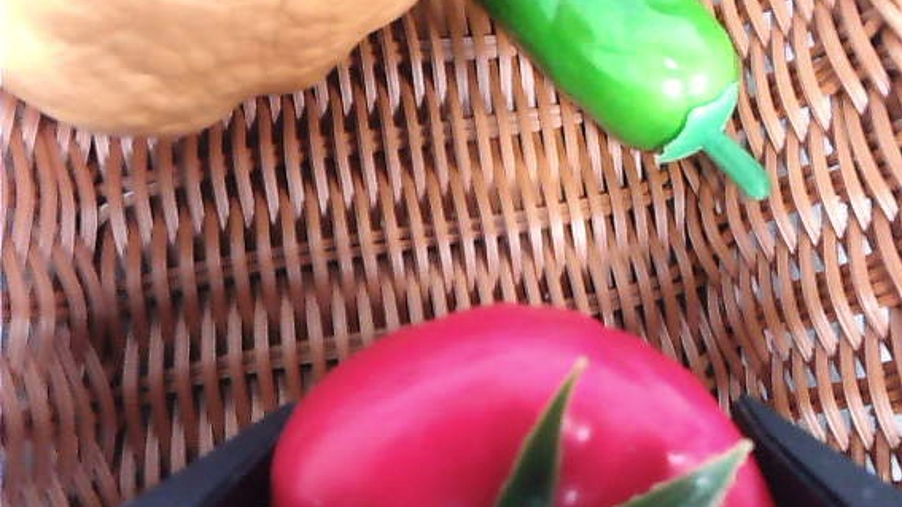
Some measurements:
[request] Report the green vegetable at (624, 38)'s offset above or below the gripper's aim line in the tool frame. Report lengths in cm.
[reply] up 5.9cm
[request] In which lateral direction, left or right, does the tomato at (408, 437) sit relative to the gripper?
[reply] left
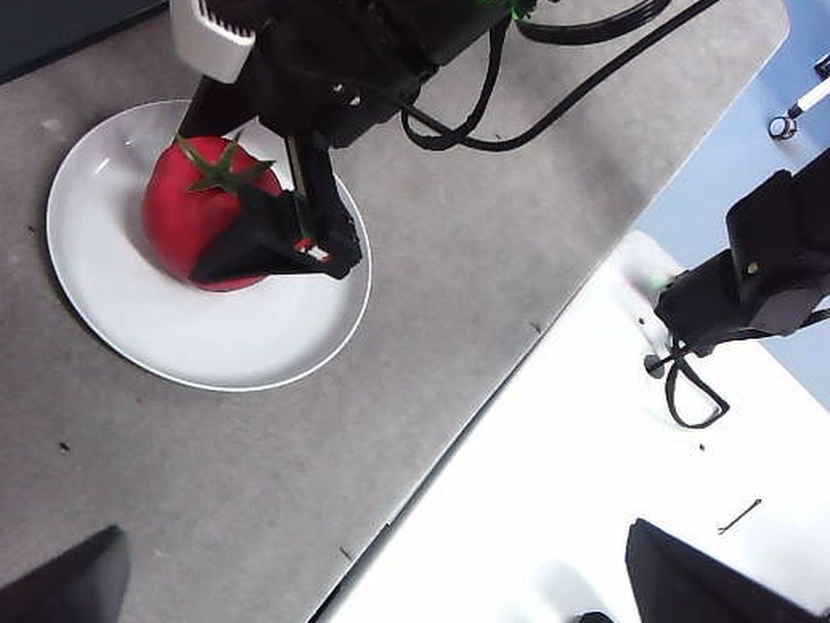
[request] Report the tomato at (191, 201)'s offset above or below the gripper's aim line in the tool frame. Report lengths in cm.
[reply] up 1.9cm
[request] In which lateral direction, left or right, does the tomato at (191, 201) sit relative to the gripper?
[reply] left
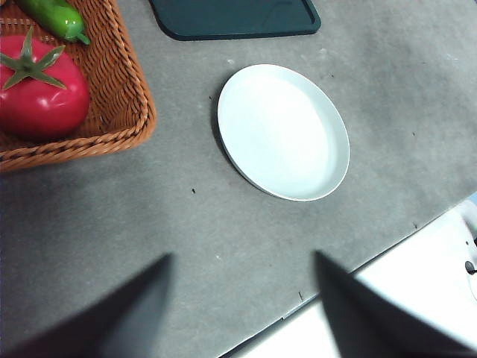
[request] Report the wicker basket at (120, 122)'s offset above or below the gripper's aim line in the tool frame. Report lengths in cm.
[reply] up 1.0cm
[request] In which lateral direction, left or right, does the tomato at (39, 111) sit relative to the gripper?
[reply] left
